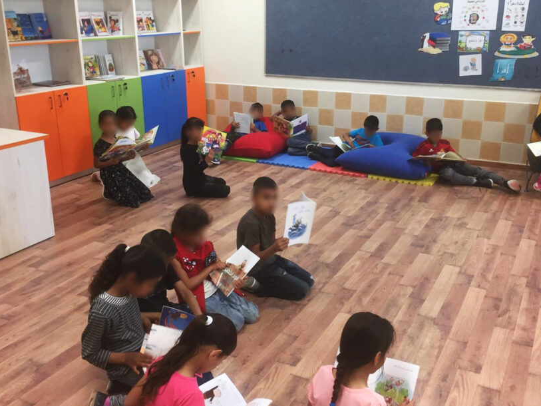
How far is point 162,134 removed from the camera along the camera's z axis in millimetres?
7098

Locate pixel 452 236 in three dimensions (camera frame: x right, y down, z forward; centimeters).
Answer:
(143, 26, 457)

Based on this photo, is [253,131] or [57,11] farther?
[253,131]

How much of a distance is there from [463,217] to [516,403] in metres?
2.53

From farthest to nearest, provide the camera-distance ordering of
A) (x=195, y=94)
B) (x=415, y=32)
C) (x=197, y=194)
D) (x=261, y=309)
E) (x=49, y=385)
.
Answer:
(x=195, y=94) > (x=415, y=32) > (x=197, y=194) > (x=261, y=309) > (x=49, y=385)

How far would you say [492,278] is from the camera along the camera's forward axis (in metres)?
3.86

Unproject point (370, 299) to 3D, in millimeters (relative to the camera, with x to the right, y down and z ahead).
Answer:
(619, 596, 3588)

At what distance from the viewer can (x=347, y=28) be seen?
6721mm

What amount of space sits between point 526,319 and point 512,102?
3.45 metres

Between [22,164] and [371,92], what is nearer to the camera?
[22,164]

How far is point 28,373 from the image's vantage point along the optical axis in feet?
9.37

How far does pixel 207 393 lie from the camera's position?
2252mm

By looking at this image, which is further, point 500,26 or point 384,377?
point 500,26

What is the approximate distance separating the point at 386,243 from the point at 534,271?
1.04 metres

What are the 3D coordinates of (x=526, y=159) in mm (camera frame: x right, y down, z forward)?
(2696, -459, 6124)

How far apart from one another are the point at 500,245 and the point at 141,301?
2.79 metres

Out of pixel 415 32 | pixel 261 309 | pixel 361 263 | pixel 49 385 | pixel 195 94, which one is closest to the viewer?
pixel 49 385

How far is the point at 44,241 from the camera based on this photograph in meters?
4.44

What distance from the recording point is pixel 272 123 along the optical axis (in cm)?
709

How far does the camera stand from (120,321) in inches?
98.2

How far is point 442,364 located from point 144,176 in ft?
10.8

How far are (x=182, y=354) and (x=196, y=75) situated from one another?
607 cm

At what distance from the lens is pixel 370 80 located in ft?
22.1
